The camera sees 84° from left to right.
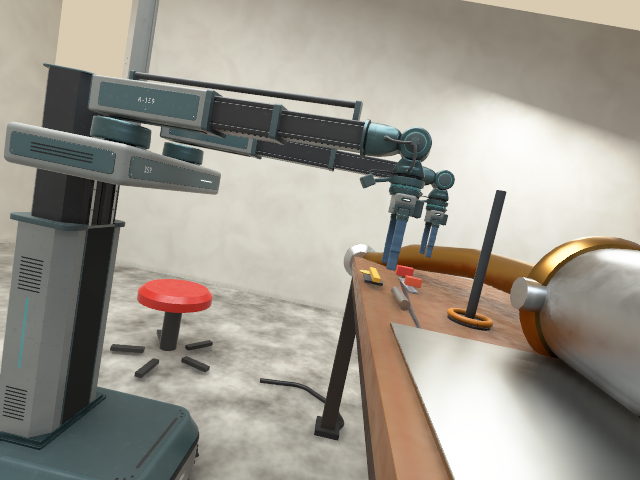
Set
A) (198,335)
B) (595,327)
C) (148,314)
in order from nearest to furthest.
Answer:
(595,327)
(198,335)
(148,314)

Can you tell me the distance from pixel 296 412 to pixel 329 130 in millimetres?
1624

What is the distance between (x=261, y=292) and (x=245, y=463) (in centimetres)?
245.3

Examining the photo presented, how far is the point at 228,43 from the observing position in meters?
3.663

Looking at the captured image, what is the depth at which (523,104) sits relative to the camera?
11.546 ft

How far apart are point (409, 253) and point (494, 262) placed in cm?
40.9

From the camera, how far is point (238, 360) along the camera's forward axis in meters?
2.322

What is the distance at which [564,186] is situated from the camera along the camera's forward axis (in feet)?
11.683

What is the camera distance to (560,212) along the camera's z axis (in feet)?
11.763

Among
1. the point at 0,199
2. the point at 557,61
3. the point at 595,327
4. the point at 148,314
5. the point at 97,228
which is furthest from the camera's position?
the point at 0,199

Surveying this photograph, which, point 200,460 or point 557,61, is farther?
point 557,61

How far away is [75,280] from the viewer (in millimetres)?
1029

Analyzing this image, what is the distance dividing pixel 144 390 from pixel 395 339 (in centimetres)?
164.3

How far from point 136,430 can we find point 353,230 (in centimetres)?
284.1

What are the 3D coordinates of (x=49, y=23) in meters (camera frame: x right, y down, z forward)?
(-2.936, -2.350, 3.878)

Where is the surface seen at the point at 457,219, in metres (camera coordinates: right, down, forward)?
(1.409, -0.210, 3.661)

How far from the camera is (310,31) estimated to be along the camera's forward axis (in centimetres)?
359.7

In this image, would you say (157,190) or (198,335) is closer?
(198,335)

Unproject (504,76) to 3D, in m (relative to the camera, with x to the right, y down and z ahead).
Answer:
(1.812, -1.606, 3.508)

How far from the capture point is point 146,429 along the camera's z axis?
1.180 metres

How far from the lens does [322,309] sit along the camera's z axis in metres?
3.814

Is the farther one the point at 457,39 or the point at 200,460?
the point at 457,39

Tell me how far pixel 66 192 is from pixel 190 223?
296.4 centimetres
